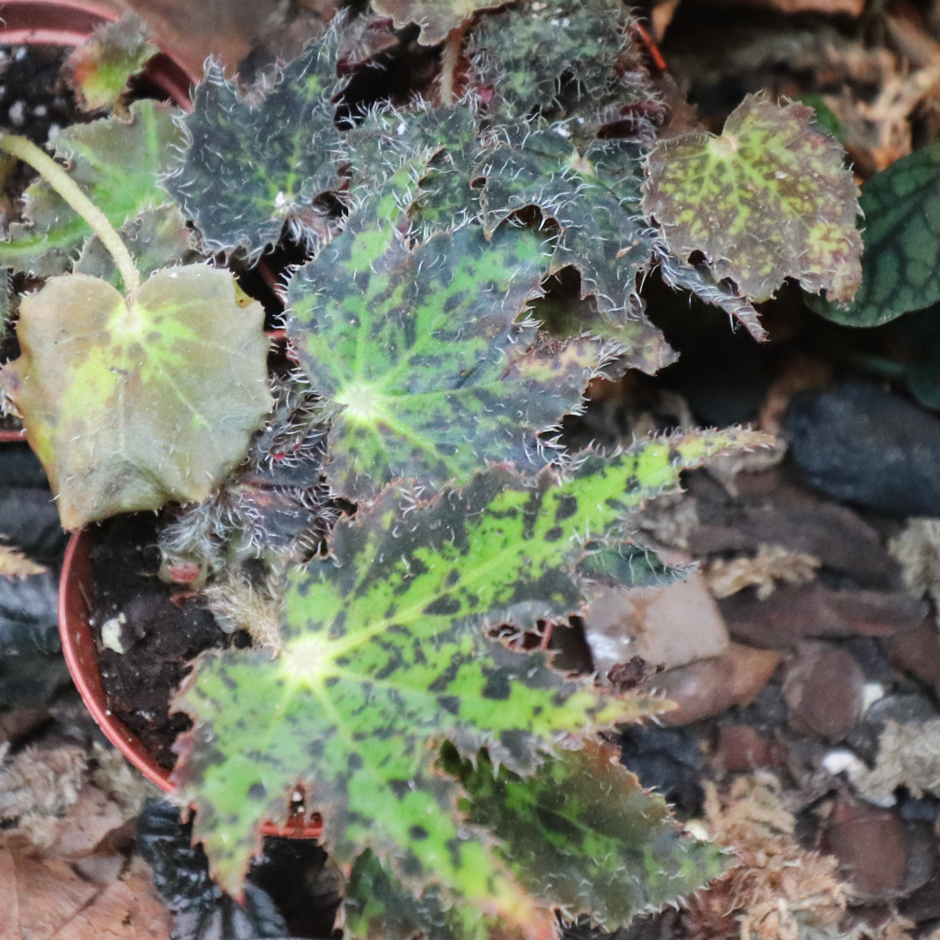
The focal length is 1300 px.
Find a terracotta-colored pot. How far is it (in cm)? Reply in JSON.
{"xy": [92, 674], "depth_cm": 25.0}
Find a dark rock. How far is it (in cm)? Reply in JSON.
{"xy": [788, 525], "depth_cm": 30.6}
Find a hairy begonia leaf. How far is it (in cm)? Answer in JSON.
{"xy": [414, 671], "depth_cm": 21.5}
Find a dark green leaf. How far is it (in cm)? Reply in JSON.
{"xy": [431, 354], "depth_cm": 23.5}
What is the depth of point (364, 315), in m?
0.234
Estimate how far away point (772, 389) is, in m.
0.315
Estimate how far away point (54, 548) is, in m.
0.275
